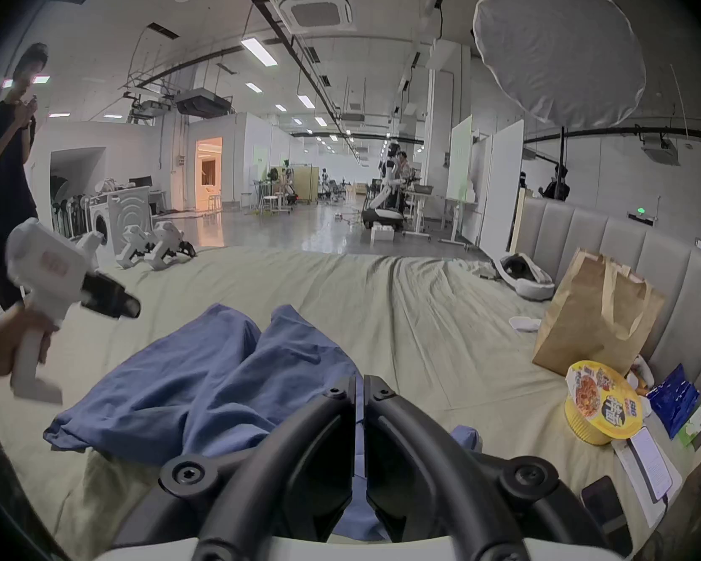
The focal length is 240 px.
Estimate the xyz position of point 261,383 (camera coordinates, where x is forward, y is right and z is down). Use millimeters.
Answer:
(313, -129, 149)

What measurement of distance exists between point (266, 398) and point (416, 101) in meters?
7.670

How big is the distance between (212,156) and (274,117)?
234.8cm

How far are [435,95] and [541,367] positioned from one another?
6.532 m

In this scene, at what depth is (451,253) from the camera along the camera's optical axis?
3123mm

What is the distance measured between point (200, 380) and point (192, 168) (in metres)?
8.007

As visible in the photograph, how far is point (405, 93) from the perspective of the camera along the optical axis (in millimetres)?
5454

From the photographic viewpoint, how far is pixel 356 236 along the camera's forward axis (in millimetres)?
3759

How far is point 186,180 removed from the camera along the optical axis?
591.9cm

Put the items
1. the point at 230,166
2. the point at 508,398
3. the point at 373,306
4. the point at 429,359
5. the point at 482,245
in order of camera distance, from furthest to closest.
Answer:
1. the point at 230,166
2. the point at 482,245
3. the point at 373,306
4. the point at 429,359
5. the point at 508,398

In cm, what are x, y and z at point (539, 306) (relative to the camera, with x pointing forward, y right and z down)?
(60.5, 60.2, 8.4)

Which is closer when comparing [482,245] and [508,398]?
[508,398]

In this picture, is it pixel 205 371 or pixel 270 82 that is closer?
pixel 205 371

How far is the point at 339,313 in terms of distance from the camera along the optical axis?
0.548 metres

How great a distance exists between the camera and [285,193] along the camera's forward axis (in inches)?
244.14

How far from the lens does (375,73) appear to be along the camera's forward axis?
515.1 cm

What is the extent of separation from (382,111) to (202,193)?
6.124m

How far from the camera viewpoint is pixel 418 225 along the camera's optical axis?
3778 millimetres

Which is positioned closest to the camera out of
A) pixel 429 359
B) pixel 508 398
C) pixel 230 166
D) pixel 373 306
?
pixel 508 398

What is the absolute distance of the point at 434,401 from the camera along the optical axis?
1.050 feet

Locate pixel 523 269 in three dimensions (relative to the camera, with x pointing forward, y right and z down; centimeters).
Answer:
(76.1, 65.9, -4.0)

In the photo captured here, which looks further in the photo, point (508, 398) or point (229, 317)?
point (229, 317)

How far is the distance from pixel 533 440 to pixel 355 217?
16.940 ft
